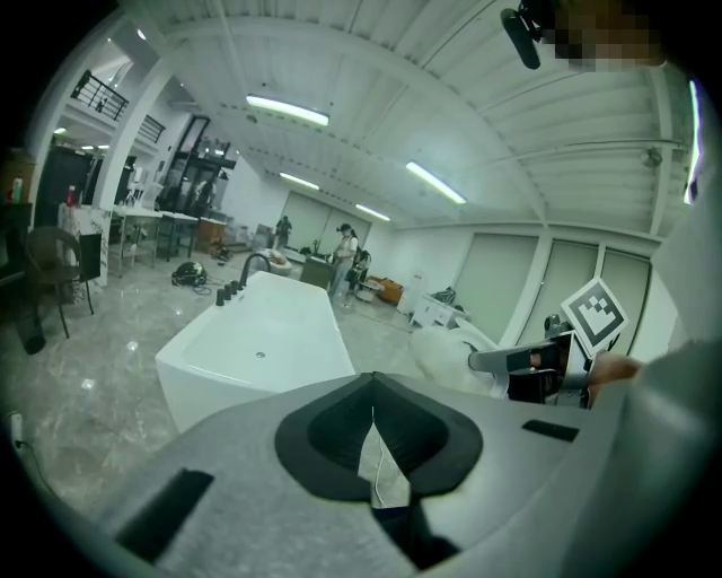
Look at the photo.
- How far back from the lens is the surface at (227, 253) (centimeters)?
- Roughly 338.4cm from the viewpoint.
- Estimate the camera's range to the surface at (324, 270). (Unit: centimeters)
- That's 270.0cm.
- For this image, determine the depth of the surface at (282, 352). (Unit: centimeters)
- It's roughly 127.7cm from the lens.
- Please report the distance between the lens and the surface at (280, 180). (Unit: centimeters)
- Close to 501.8cm.
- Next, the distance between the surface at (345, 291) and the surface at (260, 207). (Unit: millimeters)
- Roughly 4349mm in a straight line.
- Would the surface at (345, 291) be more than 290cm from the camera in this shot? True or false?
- True
